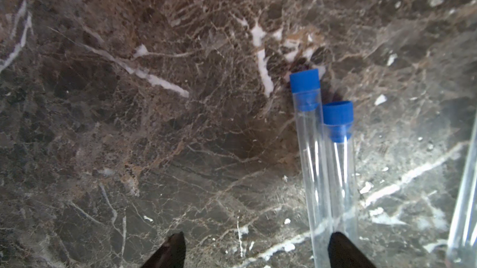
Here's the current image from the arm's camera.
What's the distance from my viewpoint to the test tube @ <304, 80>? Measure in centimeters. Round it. 10 cm
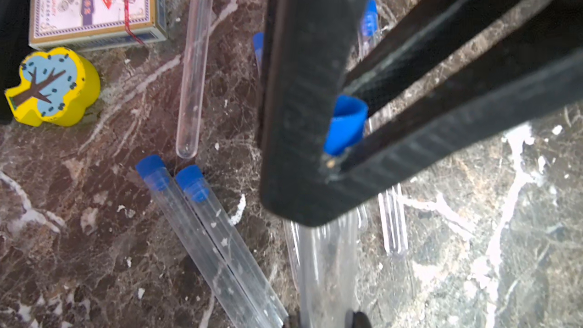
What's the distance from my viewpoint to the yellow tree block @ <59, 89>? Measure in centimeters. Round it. 21 cm
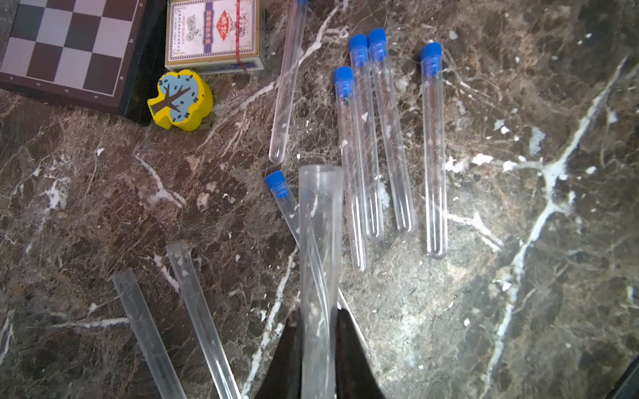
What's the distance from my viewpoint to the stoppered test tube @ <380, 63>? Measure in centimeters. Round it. 20 cm
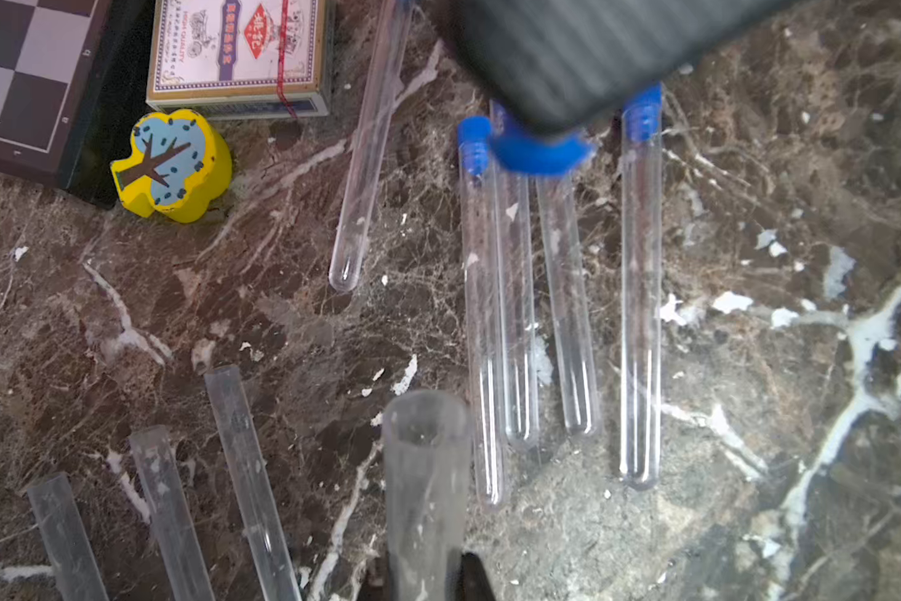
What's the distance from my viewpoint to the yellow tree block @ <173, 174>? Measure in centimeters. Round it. 20 cm
